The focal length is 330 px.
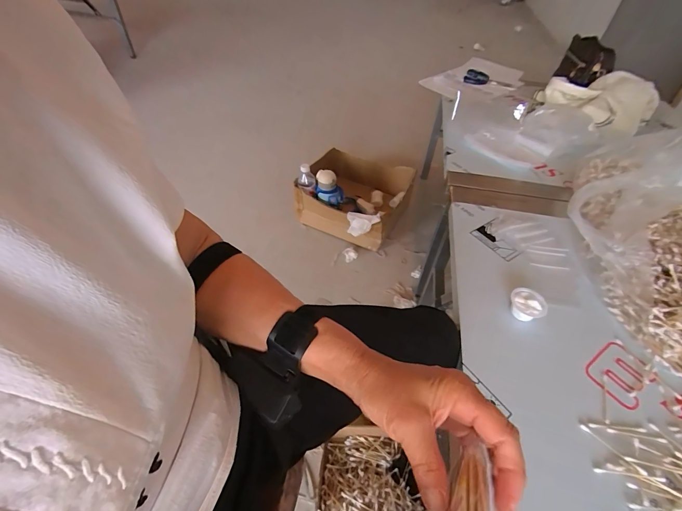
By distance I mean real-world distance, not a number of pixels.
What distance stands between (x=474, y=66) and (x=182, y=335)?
1457mm

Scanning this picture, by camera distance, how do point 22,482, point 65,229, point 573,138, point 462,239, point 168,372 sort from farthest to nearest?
point 573,138
point 462,239
point 168,372
point 65,229
point 22,482

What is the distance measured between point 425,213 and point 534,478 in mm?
1125

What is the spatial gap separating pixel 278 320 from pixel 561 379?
0.420m

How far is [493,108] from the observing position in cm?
101.9

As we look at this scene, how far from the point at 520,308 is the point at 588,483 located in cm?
22.5

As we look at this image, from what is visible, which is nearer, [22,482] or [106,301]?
[22,482]

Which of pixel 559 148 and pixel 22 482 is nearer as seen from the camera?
pixel 22 482

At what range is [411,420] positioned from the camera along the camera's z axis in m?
0.228

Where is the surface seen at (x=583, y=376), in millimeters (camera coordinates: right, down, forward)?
(342, 171, 470)

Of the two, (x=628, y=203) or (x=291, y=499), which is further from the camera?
(x=628, y=203)

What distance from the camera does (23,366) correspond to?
134mm

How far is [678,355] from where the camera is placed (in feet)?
1.588

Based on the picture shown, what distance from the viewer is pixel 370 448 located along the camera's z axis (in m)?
0.781

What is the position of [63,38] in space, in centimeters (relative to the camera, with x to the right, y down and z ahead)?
(-13.8, -10.8, 16.5)

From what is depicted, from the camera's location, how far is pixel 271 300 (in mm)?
300

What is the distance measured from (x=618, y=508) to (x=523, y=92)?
1.208m

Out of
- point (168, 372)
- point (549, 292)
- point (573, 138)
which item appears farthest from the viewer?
point (573, 138)

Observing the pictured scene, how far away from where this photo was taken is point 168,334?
7.73 inches

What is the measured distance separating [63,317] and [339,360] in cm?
18.1

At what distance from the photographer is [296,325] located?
0.289 meters

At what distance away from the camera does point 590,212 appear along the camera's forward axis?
683 millimetres

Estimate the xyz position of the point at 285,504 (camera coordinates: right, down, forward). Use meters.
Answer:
(-0.064, 0.285, 0.382)
